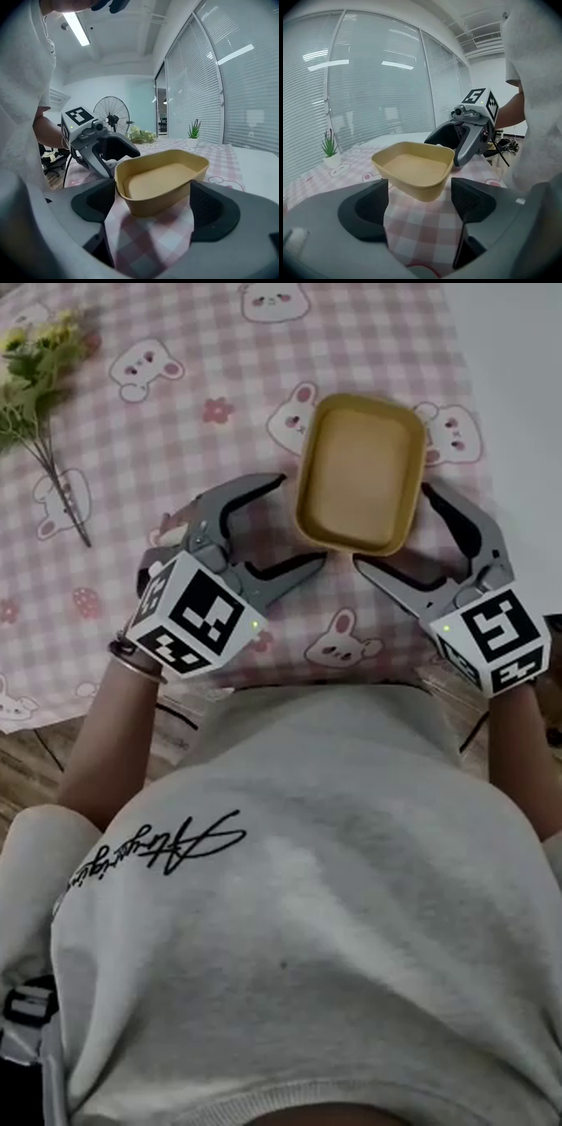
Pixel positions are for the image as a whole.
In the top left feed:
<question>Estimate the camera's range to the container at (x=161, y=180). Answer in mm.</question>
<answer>151 millimetres</answer>
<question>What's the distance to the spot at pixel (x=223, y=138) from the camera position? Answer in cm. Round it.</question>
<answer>43 centimetres</answer>
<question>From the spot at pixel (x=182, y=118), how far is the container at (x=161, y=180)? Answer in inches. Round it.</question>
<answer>43 inches</answer>
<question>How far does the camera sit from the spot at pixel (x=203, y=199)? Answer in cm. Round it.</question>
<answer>5 centimetres</answer>
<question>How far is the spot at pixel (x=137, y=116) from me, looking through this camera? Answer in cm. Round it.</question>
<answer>233 centimetres</answer>
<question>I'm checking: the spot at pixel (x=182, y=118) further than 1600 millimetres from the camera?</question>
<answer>no</answer>
